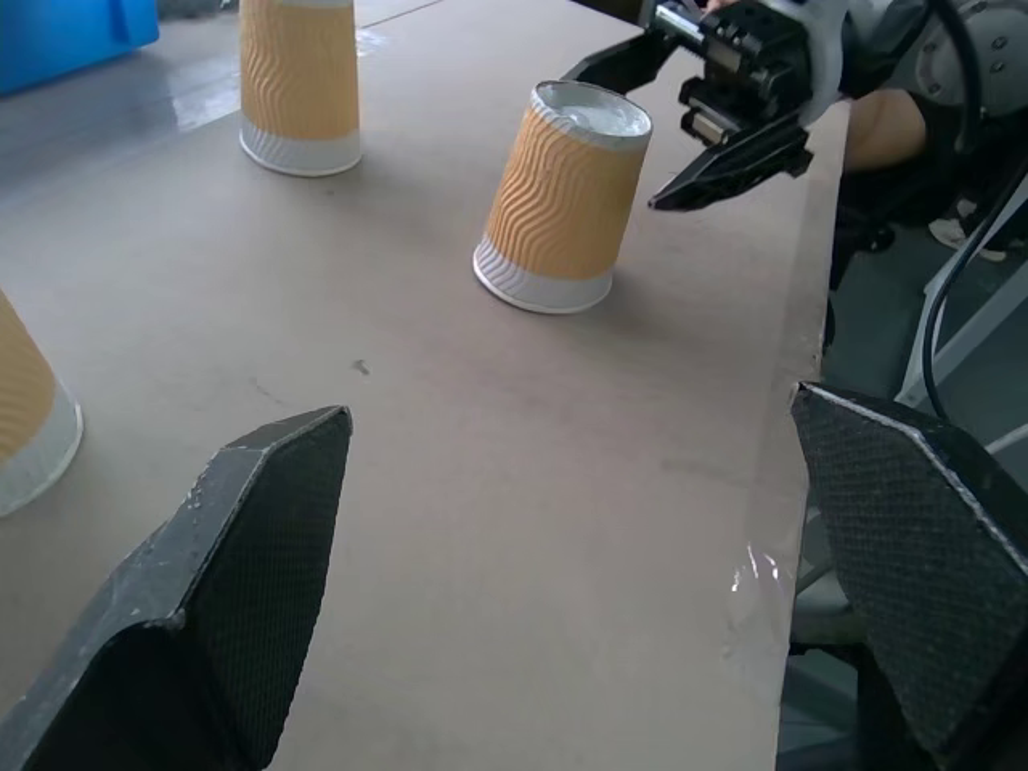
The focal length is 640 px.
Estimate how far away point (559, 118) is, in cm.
24.9
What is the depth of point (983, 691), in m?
0.062
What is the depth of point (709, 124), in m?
0.296
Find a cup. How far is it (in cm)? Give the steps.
Location: (562, 208)
Edges: (528, 309), (606, 91)
Apparent size = √((606 − 528)² + (309 − 91)²) = 232 px
True size ≈ 9.9 cm
Depth = focal length × true size ÷ apparent size = 640 × 9.9 ÷ 232 = 27.3 cm
